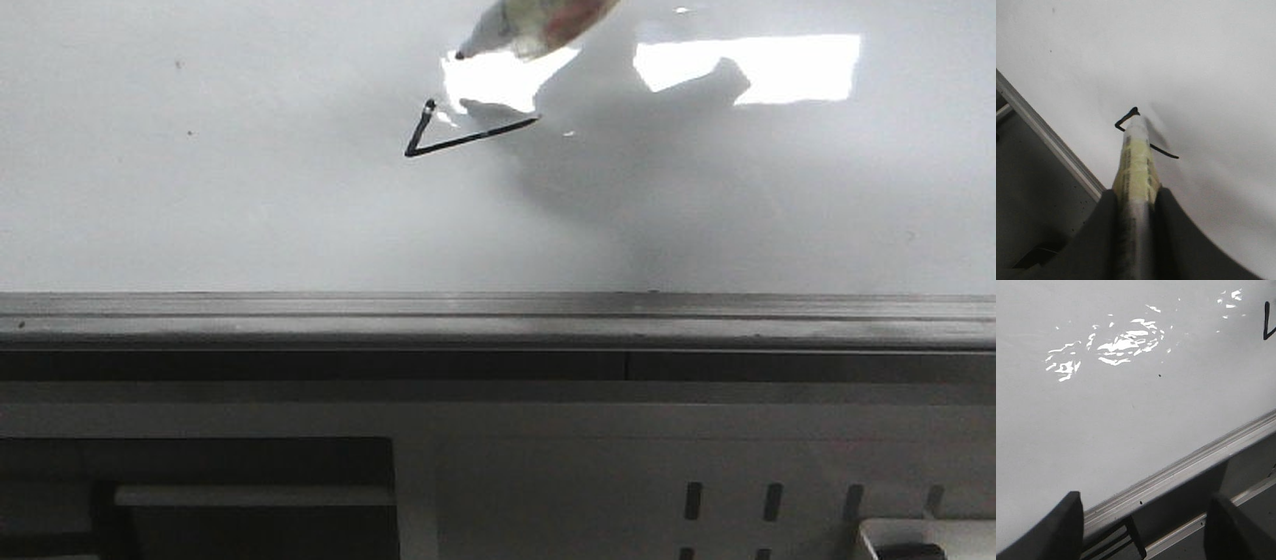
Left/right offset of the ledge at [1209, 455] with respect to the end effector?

The lateral move that lines the hand up with the ledge at [1209, 455] is 0.056 m right.

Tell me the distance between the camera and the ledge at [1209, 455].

The distance between the lens and the ledge at [1209, 455] is 0.266 m.

